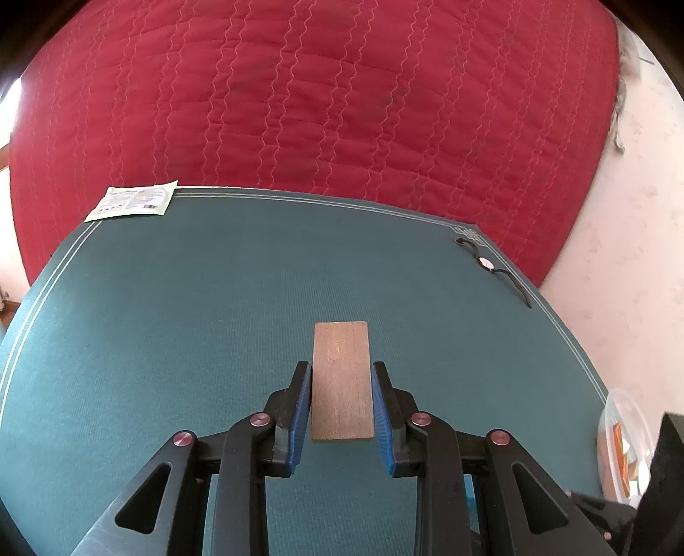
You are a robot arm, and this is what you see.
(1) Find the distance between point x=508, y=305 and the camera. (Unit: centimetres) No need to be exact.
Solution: Roughly 33 centimetres.
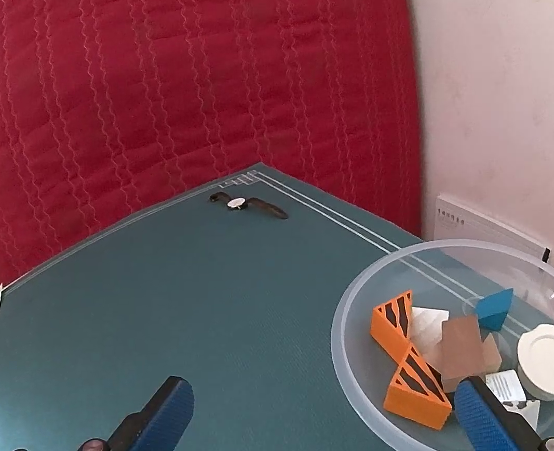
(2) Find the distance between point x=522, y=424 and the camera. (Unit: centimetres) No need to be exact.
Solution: Roughly 6 centimetres.
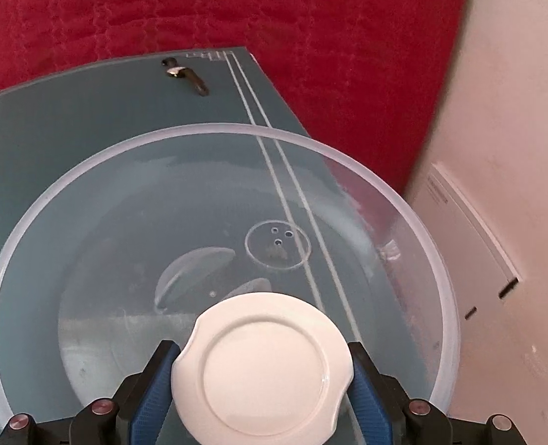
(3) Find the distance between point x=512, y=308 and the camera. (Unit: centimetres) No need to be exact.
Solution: Roughly 48 centimetres.
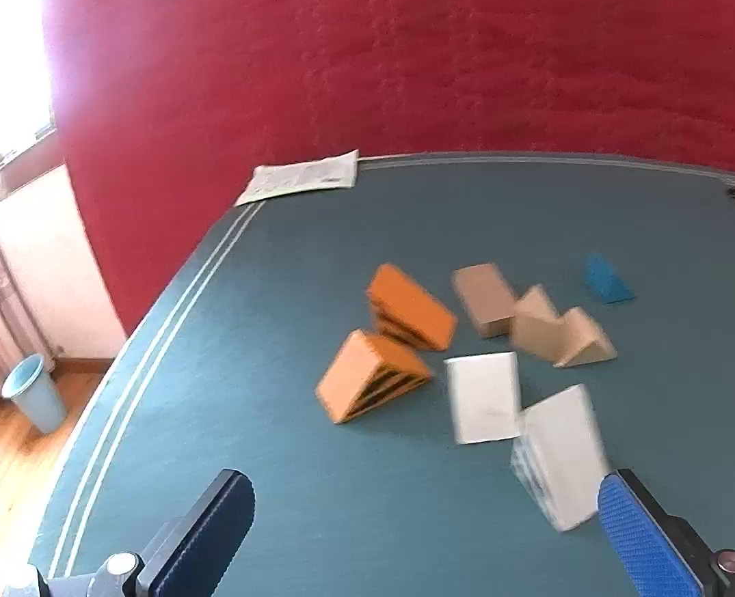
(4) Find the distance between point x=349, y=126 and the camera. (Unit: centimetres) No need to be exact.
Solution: Roughly 56 centimetres.
